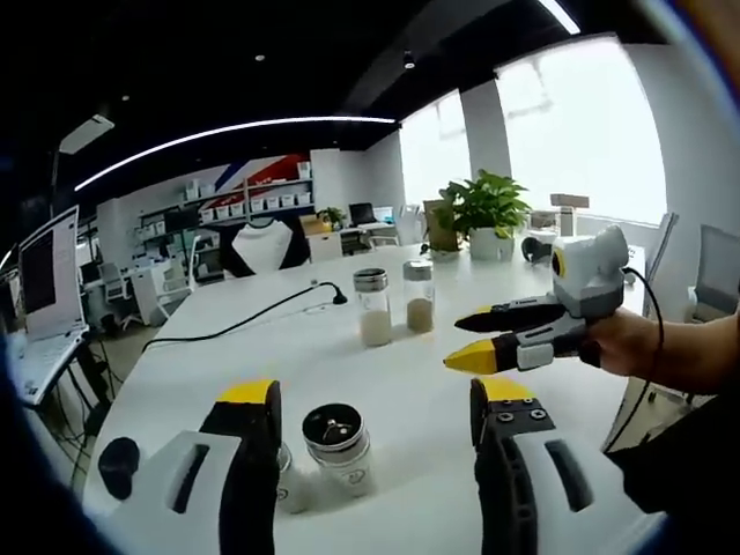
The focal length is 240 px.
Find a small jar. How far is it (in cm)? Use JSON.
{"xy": [371, 280], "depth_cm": 37.0}
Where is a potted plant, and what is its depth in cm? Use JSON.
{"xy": [483, 208], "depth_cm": 83.4}
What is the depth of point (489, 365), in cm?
18.3
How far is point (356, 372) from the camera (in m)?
0.331
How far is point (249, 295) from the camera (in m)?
0.731
